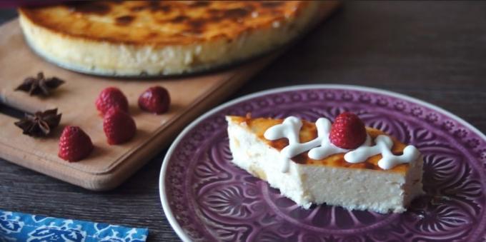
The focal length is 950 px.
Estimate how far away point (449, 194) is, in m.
0.510
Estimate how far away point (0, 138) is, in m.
0.581
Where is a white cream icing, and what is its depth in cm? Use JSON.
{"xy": [329, 148], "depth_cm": 51.0}
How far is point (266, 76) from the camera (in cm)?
67.7
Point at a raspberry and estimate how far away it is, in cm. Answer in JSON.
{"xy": [347, 131], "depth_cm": 50.8}
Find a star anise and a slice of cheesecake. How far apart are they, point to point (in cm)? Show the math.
Star anise: at (39, 85), depth ≈ 63.8 cm
Slice of cheesecake: at (328, 168), depth ≈ 50.3 cm
Offset in the image plane ≈ 18.8 cm
Depth offset = 63.8 - 50.3 = 13.5 cm
Distance = √(offset in the image plane² + depth offset²) = √(18.8² + 13.5²) = 23.1 cm
